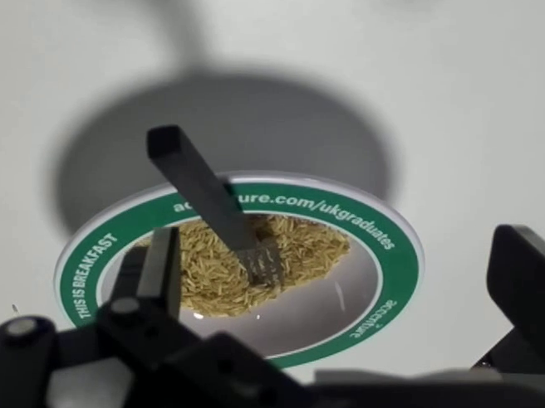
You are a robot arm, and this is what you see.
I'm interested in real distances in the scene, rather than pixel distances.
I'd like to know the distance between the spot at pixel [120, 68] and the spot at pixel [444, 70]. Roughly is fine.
13 centimeters
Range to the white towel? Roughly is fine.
White towel not found
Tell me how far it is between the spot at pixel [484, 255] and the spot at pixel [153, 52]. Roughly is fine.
23 centimeters
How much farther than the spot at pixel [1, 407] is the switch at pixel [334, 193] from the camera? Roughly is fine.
Not visible
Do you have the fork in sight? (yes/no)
Yes
